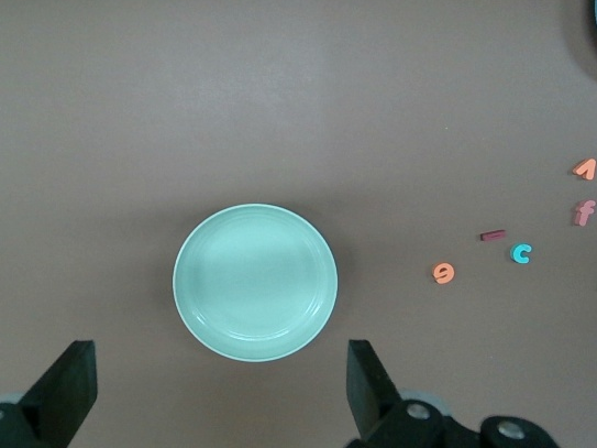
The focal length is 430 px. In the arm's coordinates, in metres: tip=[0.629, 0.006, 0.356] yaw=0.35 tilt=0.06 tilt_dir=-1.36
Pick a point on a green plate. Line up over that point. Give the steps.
Green plate: at (254, 274)
Where the gripper would land: (243, 196)
Gap right in the image ≈ 0.011 m
Gap up in the image ≈ -0.098 m
Image right, in the arm's axes = (cos(yaw), sin(yaw)) = (cos(0.35), sin(0.35)) = (0.939, 0.343)
Image up, in the arm's axes = (-sin(yaw), cos(yaw)) = (-0.343, 0.939)
Move = gap right · image right + gap up · image up = 0.011 · (0.939, 0.343) + (-0.098) · (-0.343, 0.939) = (0.044, -0.088) m
New position = tip + move = (0.629, 0.006) + (0.044, -0.088) = (0.673, -0.082) m
Distance to move = √(0.044² + (-0.088)²) = 0.098 m
Lined up already (within 0.02 m)? 0.098 ≥ 0.02, so no
